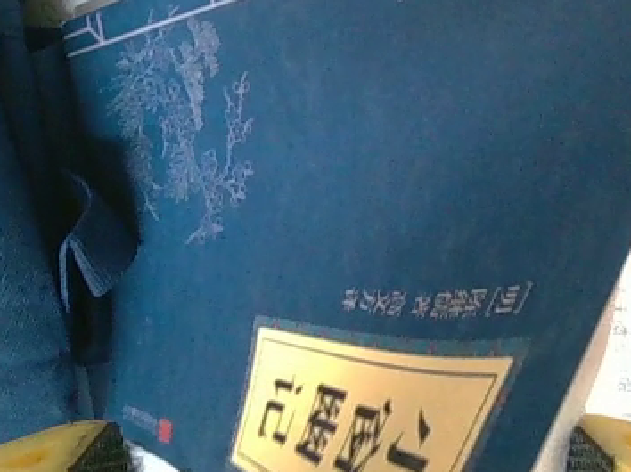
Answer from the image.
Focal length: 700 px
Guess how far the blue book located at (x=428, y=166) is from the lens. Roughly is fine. 13 centimeters
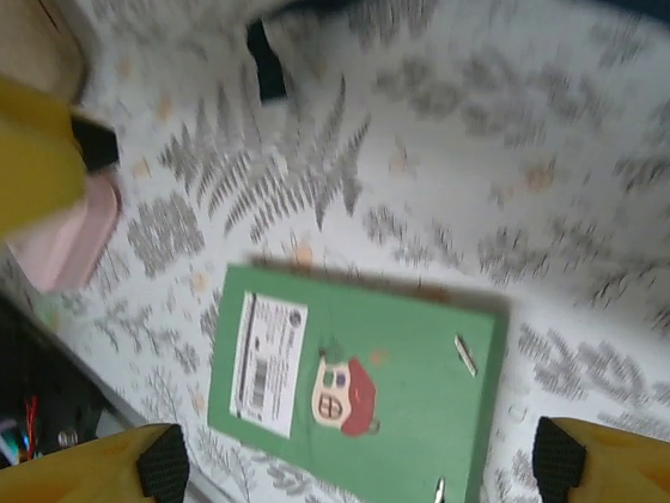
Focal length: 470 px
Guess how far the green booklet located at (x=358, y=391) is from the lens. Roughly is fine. 20 centimeters
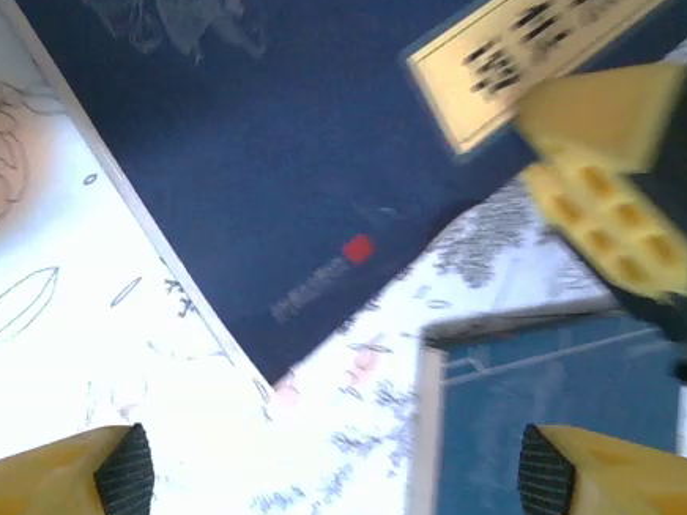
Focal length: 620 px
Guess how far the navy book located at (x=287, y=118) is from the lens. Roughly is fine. 15 centimeters
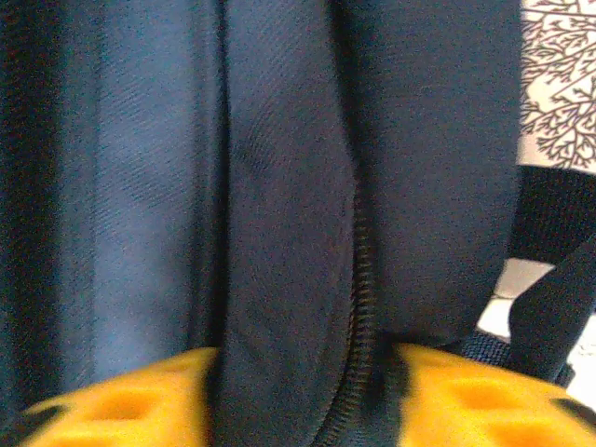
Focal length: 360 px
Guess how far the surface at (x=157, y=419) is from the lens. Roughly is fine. 6 centimeters
